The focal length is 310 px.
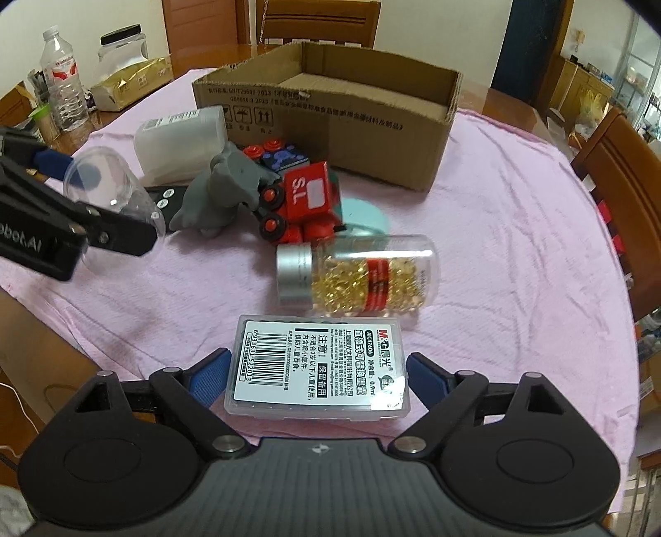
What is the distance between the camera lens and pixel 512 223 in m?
0.249

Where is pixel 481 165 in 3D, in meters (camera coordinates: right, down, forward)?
(0.185, -0.137, 0.301)

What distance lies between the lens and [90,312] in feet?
0.600

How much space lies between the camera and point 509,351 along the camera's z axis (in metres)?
0.180

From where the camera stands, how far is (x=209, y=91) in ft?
0.805

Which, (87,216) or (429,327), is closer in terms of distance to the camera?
(87,216)

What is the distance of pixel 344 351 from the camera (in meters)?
0.133

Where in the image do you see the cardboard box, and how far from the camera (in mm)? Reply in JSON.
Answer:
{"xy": [331, 103], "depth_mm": 220}

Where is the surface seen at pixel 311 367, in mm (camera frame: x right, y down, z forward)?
(-4, 36, 129)

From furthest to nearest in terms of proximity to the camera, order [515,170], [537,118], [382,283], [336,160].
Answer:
[537,118]
[515,170]
[336,160]
[382,283]

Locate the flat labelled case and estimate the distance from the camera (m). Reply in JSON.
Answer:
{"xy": [318, 368], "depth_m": 0.129}

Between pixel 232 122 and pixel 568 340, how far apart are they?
0.362m

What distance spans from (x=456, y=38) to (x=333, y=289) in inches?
84.85

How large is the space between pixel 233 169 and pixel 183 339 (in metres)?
0.114

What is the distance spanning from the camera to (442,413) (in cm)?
6.8

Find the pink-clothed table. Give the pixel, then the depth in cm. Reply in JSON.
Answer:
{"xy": [517, 231], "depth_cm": 24.3}

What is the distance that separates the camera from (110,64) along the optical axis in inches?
13.32

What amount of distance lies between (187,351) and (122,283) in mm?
84

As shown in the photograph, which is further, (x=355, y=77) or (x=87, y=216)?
(x=355, y=77)

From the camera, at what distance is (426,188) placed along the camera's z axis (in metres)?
0.251
